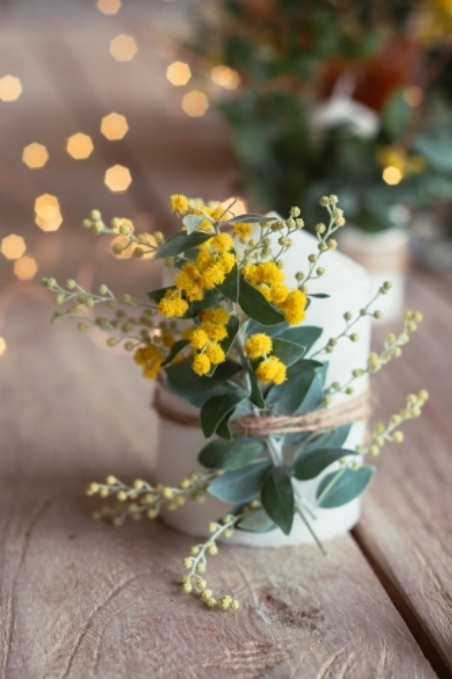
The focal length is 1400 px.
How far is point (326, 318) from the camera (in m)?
0.47
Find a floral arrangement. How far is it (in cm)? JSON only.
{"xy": [242, 371], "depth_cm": 46.1}
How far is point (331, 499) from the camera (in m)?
0.49
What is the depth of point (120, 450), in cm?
56.0
